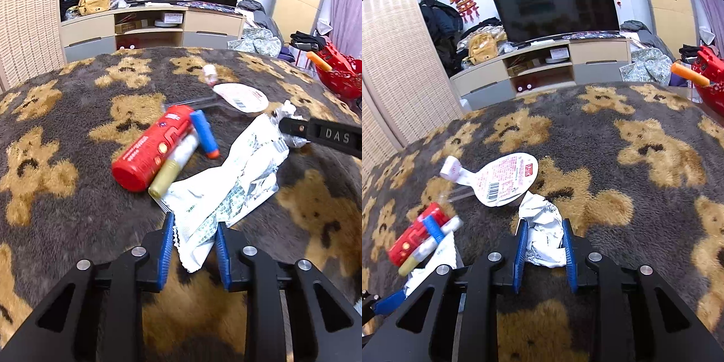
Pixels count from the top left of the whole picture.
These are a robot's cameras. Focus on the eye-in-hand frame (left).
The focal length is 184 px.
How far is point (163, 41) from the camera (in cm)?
121.7
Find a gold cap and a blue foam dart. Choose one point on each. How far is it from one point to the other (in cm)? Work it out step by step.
Gold cap: at (173, 166), depth: about 14.0 cm
Blue foam dart: at (203, 133), depth: about 15.6 cm
Difference across the image: about 3.7 cm
Depth difference = 15.6 - 14.0 = 1.6 cm
Straight-line distance = sqrt(difference across the image^2 + depth difference^2) = sqrt(3.7^2 + 1.6^2) = 4.0 cm
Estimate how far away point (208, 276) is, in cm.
10.7
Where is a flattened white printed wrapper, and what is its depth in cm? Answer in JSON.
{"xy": [223, 184], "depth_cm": 12.6}
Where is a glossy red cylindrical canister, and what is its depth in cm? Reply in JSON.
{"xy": [154, 146], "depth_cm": 13.2}
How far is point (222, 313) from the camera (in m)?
0.09
